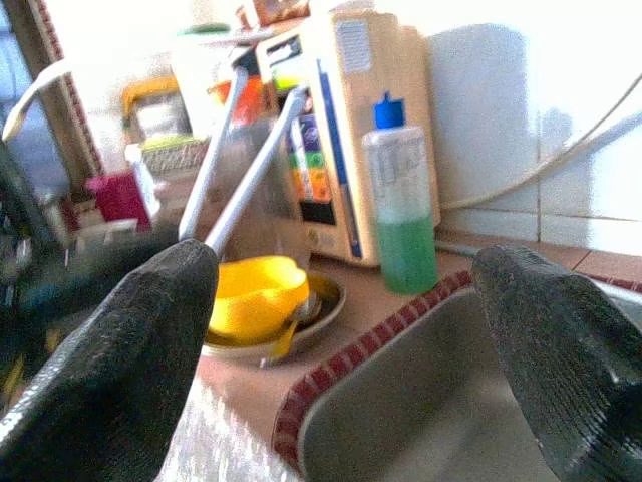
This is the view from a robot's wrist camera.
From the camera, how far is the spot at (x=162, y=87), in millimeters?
The z-distance from the camera to the spot at (x=162, y=87) is 861 millimeters.
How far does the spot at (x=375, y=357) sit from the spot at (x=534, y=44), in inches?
The 3D distance between the spot at (x=534, y=44) and the spot at (x=375, y=357) comes to 14.2 inches.
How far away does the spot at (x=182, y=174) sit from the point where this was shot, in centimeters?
From where the picture was taken, the spot at (x=182, y=174) is about 52.2 centimeters away.
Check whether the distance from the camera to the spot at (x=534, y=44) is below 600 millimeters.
yep
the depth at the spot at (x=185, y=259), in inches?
The estimated depth of the spot at (x=185, y=259) from the camera is 3.5 inches.
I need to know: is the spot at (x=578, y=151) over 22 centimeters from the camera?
yep
